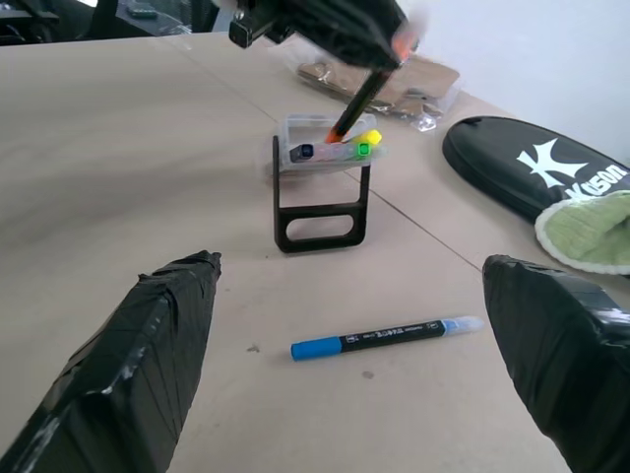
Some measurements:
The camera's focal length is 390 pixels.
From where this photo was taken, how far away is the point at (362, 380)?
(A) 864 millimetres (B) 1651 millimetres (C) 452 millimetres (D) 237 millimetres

D

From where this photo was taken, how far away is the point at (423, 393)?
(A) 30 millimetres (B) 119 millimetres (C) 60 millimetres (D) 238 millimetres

D

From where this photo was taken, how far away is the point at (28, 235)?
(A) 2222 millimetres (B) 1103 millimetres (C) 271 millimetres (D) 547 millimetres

C

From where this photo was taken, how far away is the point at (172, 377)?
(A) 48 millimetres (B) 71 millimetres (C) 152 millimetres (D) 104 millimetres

B

